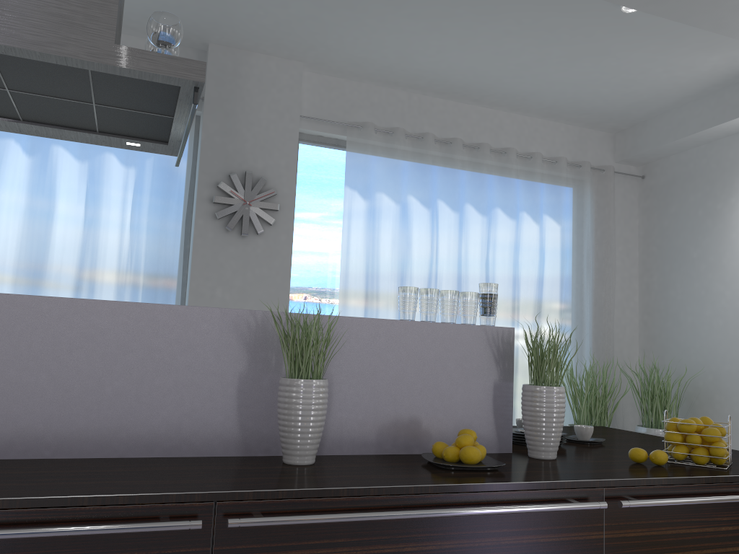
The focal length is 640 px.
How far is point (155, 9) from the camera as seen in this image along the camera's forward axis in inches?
176

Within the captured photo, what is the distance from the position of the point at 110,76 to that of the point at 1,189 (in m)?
2.90

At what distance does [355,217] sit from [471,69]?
5.00 ft

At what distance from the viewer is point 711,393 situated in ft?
18.1

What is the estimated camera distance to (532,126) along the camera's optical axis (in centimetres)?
614

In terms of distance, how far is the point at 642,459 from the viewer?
7.07 ft

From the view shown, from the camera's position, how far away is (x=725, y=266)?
18.0ft

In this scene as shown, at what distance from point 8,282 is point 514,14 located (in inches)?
153

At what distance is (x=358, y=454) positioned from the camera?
2079mm

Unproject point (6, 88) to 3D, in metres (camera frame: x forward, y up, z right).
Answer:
(2.23, 0.66, -1.26)

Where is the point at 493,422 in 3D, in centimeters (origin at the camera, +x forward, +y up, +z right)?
(227, -51, 44)

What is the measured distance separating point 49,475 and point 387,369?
3.41 ft

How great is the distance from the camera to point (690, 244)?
19.2 ft

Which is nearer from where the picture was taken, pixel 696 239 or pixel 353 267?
pixel 353 267

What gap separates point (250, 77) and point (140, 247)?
158cm

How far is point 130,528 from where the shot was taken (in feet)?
4.41

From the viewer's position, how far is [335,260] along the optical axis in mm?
5444

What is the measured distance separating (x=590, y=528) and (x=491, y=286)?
876mm

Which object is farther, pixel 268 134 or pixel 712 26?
pixel 268 134

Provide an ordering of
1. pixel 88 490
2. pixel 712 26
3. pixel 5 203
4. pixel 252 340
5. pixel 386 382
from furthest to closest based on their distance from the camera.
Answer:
pixel 5 203 → pixel 712 26 → pixel 386 382 → pixel 252 340 → pixel 88 490

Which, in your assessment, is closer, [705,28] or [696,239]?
[705,28]

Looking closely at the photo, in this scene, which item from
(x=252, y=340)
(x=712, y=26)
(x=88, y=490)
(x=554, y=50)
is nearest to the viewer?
(x=88, y=490)

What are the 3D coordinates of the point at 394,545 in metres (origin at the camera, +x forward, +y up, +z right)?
(1.60, -0.67, 0.06)
